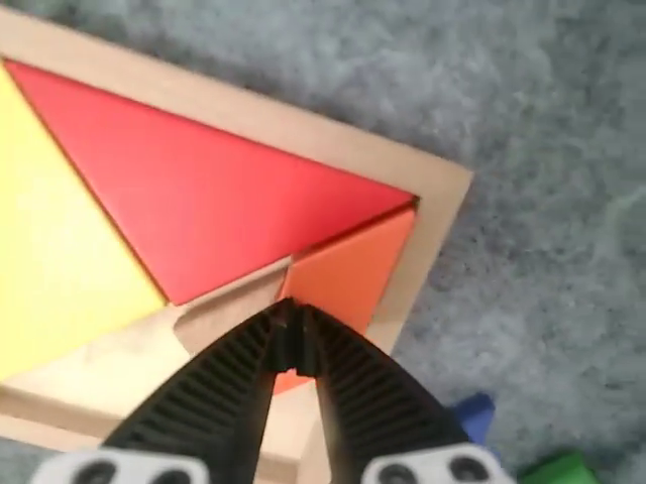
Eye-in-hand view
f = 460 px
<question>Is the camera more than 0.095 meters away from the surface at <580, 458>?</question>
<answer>Yes</answer>
